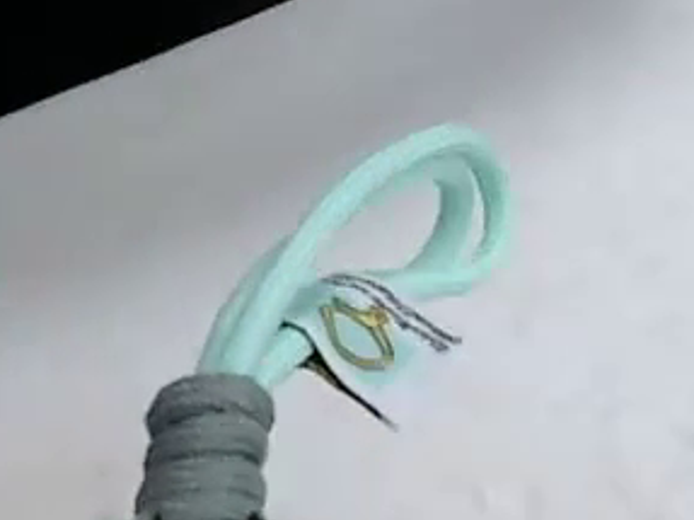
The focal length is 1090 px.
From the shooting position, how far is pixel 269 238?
43.9 cm

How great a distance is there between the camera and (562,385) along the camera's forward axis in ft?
1.261

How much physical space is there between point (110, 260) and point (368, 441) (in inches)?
5.44

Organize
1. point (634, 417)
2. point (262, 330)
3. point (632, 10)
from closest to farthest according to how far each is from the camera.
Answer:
point (262, 330) < point (634, 417) < point (632, 10)

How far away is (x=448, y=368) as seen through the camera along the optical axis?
39.4cm

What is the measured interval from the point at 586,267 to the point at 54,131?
0.240 metres

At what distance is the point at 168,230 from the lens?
44.8cm

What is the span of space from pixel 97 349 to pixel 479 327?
148mm

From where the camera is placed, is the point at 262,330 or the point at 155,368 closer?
the point at 262,330

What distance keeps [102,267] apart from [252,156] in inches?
3.10

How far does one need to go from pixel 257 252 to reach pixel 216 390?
290 millimetres

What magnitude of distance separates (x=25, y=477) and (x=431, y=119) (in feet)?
0.709

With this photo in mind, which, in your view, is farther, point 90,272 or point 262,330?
point 90,272

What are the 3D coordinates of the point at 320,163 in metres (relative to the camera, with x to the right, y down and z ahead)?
(-0.011, -0.040, 0.455)

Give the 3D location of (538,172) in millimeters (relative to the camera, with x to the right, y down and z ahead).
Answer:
(73, -33, 435)

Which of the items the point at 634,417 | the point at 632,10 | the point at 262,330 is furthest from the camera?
the point at 632,10

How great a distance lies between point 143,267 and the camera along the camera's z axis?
0.440 m

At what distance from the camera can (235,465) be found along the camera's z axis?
141mm

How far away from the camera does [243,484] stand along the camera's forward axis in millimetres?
139

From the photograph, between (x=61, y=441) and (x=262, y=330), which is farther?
(x=61, y=441)

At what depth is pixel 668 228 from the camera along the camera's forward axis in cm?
41.2

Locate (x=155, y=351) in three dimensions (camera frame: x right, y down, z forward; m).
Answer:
(-0.074, 0.035, 0.417)

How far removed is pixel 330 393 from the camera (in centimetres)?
39.5
